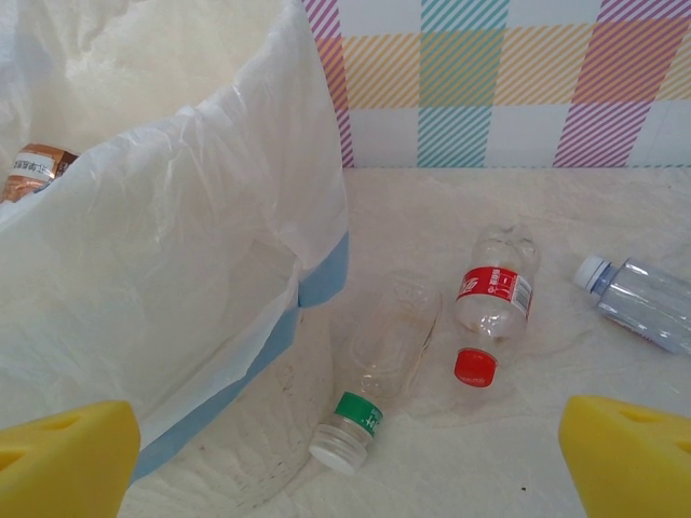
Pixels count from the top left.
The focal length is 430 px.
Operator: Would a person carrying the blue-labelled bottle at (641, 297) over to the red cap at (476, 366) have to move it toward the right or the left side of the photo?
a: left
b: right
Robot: a
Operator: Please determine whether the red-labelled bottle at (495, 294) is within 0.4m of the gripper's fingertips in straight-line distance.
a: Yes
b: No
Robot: a
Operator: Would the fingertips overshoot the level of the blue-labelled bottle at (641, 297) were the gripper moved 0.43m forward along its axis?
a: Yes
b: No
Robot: a
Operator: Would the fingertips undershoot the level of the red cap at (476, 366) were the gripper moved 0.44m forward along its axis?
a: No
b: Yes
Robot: a
